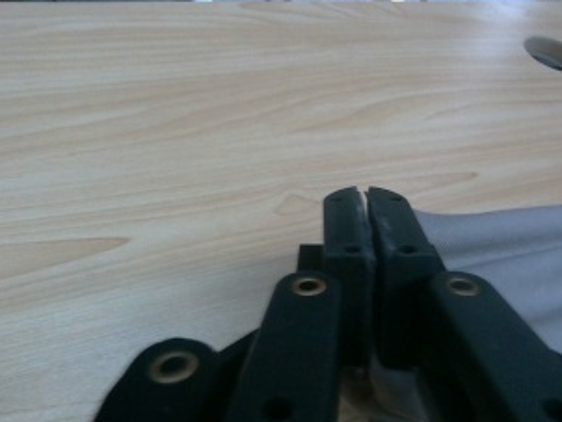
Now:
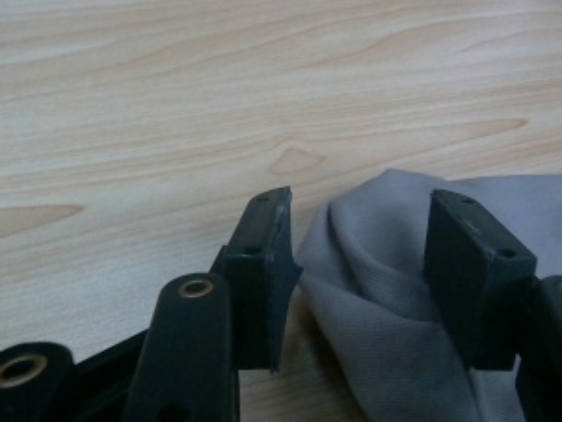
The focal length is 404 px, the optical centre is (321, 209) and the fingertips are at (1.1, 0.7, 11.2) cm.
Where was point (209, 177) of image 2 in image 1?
[227, 216]
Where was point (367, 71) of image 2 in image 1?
[351, 134]
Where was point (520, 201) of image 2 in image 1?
[462, 229]
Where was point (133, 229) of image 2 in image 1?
[169, 256]
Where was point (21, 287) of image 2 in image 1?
[84, 300]
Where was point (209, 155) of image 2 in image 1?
[227, 199]
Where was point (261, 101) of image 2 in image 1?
[267, 157]
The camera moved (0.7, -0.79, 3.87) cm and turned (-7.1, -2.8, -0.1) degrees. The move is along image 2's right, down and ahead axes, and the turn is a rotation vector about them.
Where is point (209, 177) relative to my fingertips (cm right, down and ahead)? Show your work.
In image 1: (227, 216)
Lens distortion: small
Corrected for the turn = (227, 216) rotated by (7.1, 2.8, 0.1) degrees = (247, 166)
Parallax in x = 247 - 209 = 38 px
Pixels from centre = 247 - 321 = -74 px
Depth = (focal length * move right - pixels from centre * move ahead) / parallax = (404 * 0.7 - (-74) * 3.87) / 38 = (282.8 - (-286.38)) / 38 = 569.18 / 38 = 15.0 cm
Right of the camera = (x - centre x) * depth / focal length = (209 - 321) * 15.0 / 404 = -4.2 cm
Down from the camera = (y - centre y) * depth / focal length = (177 - 209) * 15.0 / 404 = -1.2 cm
From the fingertips = (right, down, depth) - fingertips = (-4.2, -1.2, 15.0) - (1.1, 0.7, 11.2) = (-5.3, -1.9, 3.8) cm
Is that point where the fingertips would close? no
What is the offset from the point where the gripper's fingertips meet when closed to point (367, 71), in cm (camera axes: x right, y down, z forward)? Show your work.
In image 1: (351, 134)
Lens distortion: small
Corrected for the turn = (351, 134) rotated by (7.1, 2.8, 0.1) degrees = (372, 80)
Parallax in y = 80 - 71 = 9 px, too small to triangulate
Depth ~ 17.9 cm
Right of the camera = (x - centre x) * depth / focal length = (367 - 321) * 17.9 / 404 = 2.0 cm
Down from the camera = (y - centre y) * depth / focal length = (71 - 209) * 17.9 / 404 = -6.1 cm
From the fingertips = (right, down, depth) - fingertips = (2.0, -6.1, 17.9) - (1.1, 0.7, 11.2) = (0.9, -6.8, 6.7) cm
Is that point where the fingertips would close? no
